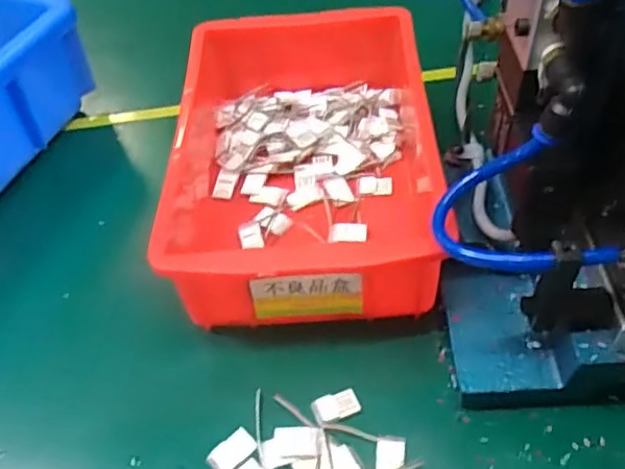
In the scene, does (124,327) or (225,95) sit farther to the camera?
(225,95)

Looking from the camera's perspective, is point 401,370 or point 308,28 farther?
point 308,28

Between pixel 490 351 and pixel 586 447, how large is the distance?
54 mm

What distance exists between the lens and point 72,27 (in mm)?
394

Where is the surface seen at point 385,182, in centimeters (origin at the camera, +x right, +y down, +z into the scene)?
(4.2, -3.0, 35.8)

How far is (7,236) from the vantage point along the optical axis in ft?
1.206

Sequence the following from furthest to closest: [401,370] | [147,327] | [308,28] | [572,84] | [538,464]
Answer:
[308,28]
[147,327]
[401,370]
[538,464]
[572,84]

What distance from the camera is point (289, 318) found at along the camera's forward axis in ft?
1.013

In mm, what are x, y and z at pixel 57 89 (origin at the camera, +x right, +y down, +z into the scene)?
(-164, -94, 403)

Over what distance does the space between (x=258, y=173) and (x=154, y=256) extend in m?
0.116

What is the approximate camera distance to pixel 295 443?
0.880ft

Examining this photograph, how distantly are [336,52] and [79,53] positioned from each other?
168mm

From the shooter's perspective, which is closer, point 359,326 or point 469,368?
point 469,368

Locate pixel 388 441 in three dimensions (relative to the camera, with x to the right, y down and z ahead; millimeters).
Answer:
(32, 88, 268)

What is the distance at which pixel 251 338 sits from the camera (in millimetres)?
318

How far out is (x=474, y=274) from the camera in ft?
0.982

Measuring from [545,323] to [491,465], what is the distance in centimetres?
6.3

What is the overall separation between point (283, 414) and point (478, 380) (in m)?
0.087

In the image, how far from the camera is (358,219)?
13.64 inches

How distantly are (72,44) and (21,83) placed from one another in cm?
4.9

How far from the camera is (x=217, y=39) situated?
0.390 metres

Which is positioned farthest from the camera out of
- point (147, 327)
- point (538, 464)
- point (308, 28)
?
point (308, 28)

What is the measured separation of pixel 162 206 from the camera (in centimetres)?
29.2
